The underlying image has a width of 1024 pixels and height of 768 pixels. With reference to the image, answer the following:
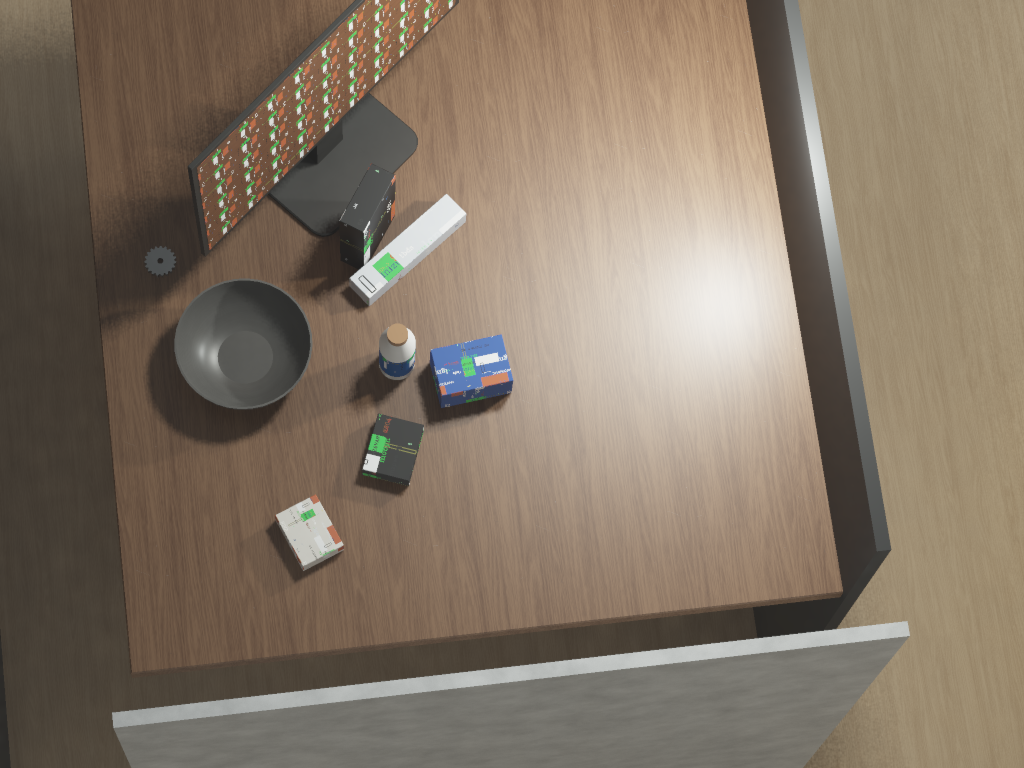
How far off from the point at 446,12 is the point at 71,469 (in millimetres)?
1218

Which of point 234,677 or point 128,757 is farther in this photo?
point 234,677

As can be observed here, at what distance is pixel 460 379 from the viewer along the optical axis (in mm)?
4157

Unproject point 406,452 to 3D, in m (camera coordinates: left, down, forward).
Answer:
(0.151, 0.098, 4.153)

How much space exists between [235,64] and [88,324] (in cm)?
88.5

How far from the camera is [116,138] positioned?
430.9cm

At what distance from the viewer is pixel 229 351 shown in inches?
165.85

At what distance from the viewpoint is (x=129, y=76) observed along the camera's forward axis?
14.238 ft

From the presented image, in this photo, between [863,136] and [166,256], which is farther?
[863,136]

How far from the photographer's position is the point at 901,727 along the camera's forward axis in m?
4.936

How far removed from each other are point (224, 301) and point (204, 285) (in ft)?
0.190

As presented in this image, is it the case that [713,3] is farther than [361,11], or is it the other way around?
[713,3]

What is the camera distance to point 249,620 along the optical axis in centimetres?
409.8

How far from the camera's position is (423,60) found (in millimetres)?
4370

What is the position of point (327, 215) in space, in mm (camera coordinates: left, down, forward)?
(272, -249, 4277)

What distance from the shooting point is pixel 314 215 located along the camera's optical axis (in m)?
4.276

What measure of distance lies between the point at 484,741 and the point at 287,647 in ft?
1.056

